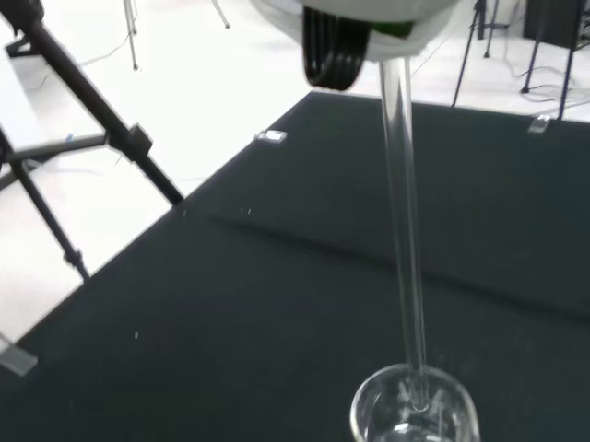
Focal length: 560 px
A straight line from the surface at 104,58 to the surface at 454,419 would be 11.5 ft long.
The actual distance between the surface at 338,148 and the surface at 101,17 is close to 12.5 ft.
The photo places the surface at 128,34 at a depth of 11.9 ft.
As the crow flies, the surface at 76,197 to the surface at 128,34 is 6.2 ft.
